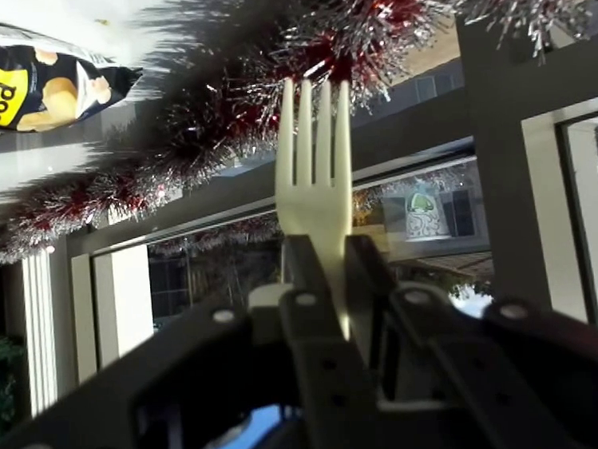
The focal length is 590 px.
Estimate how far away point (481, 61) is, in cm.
48.9
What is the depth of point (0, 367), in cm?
135.8
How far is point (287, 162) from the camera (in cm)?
18.8
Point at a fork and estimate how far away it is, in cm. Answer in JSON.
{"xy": [312, 194], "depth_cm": 18.2}
